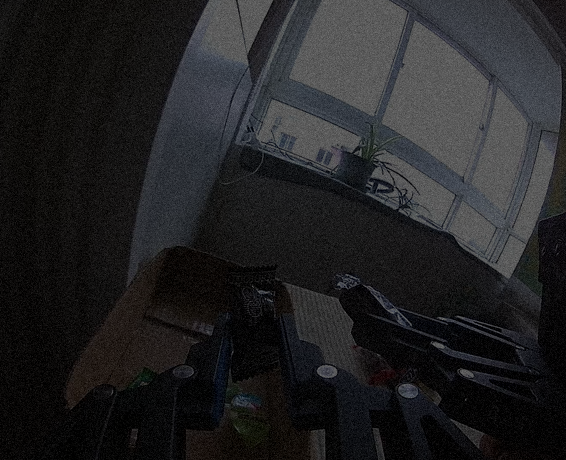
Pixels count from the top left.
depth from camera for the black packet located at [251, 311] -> 10.8 cm
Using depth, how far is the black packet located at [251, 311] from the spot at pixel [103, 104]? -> 19.0 cm
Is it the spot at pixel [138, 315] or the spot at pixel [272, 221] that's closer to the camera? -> The spot at pixel [138, 315]
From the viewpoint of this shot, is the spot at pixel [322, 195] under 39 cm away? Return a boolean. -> False
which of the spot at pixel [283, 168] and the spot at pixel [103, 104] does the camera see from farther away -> The spot at pixel [283, 168]
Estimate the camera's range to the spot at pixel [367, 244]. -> 93.3 cm
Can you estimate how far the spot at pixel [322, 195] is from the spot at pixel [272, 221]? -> 18.5 cm
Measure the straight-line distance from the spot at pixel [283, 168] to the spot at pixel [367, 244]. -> 39.7 cm
